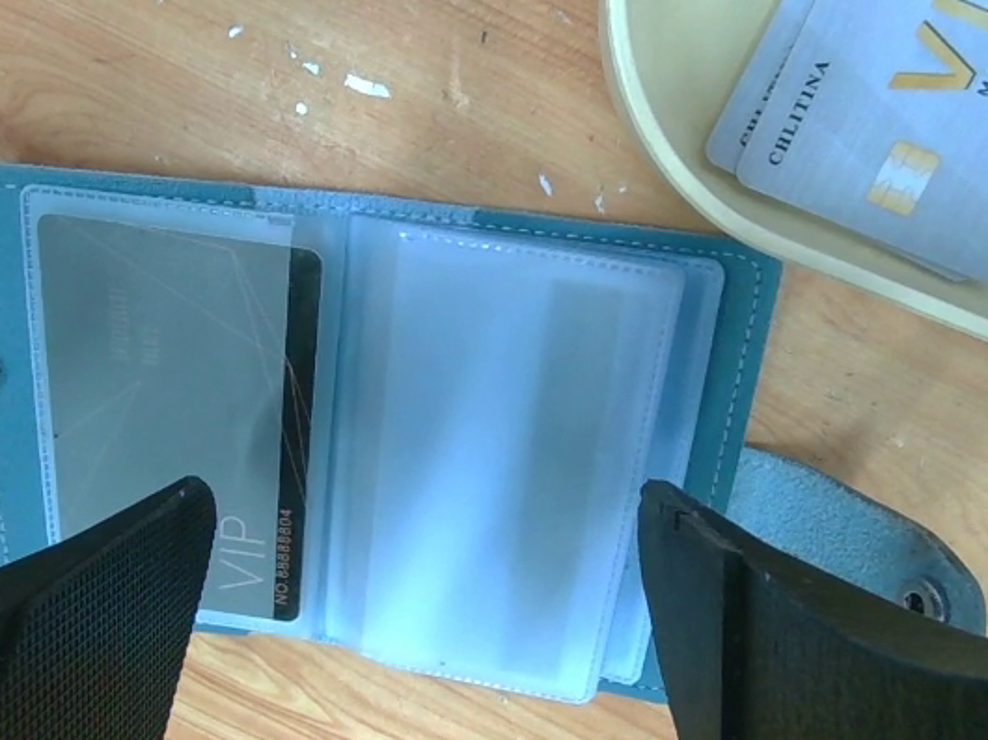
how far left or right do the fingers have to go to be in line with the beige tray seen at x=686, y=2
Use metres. Probably 0.046 m right.
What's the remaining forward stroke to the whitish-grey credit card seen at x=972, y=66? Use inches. 1.8 in.
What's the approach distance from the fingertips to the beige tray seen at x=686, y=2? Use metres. Approx. 0.062 m.
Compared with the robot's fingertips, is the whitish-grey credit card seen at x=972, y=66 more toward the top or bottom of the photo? The whitish-grey credit card seen at x=972, y=66 is nearer the top of the photo than the robot's fingertips.
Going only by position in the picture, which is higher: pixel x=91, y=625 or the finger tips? In the picture, the finger tips appear higher than pixel x=91, y=625.
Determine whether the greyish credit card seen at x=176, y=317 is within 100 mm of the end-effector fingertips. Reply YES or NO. YES
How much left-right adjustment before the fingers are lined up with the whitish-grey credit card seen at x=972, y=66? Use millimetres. From here, 91 mm right.
